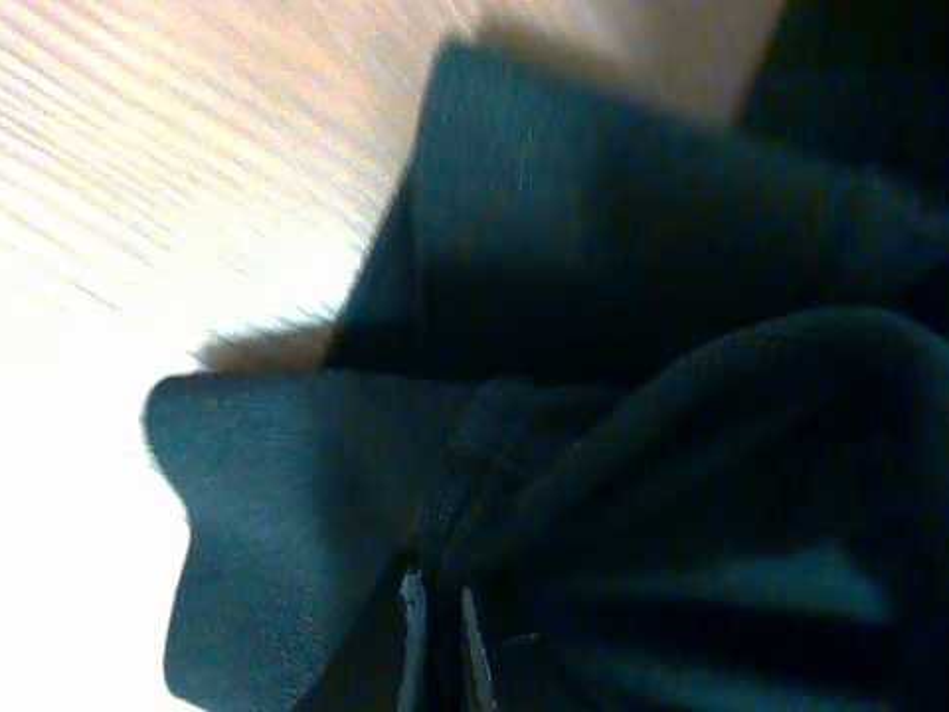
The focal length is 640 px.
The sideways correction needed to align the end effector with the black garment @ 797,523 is 6.6 cm to the right.
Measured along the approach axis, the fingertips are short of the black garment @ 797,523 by 2.2 cm.
